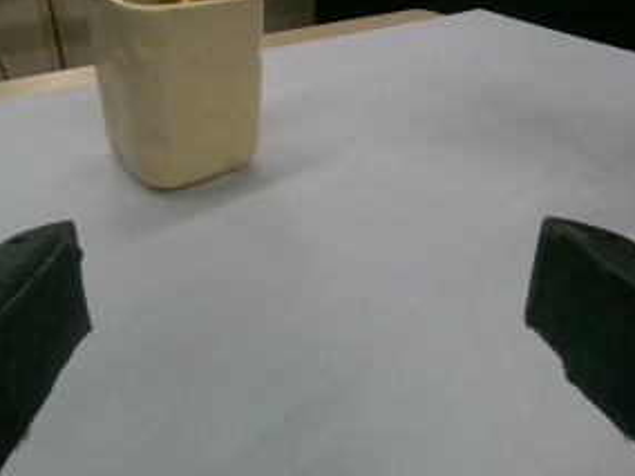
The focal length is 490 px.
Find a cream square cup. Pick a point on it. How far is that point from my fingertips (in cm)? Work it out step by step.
Where the fingertips would meet: pixel (299, 240), depth ≈ 11.4 cm
Cream square cup: pixel (175, 52), depth ≈ 24.1 cm
Forward = object depth - fingertip depth = 24.1 - 11.4 = 12.7 cm
Right of the fingertips ≈ -5.1 cm
Down from the fingertips ≈ -8.5 cm
Total distance = √(forward² + right² + down²) = √(12.7² + (-5.1)² + (-8.5)²) = 16.1 cm
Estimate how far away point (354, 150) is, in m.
0.34
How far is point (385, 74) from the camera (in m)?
0.47
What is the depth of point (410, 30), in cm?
59.3
